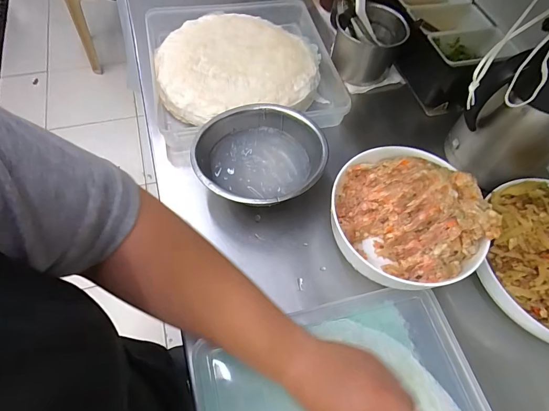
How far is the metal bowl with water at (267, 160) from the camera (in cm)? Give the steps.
Edges: (190, 154), (328, 154)
Physical span: about 19.2 cm
Span in the image = 328 - 190 = 138 px
Focal length: about 350 px
Distance from the camera = focal length * physical span / span in the image = 350 * 19.2 / 138 = 48.7 cm
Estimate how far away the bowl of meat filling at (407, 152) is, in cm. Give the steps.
Edges: (334, 240), (490, 240)
Physical span: about 19.3 cm
Span in the image = 490 - 334 = 156 px
Distance from the camera = focal length * physical span / span in the image = 350 * 19.3 / 156 = 43.3 cm
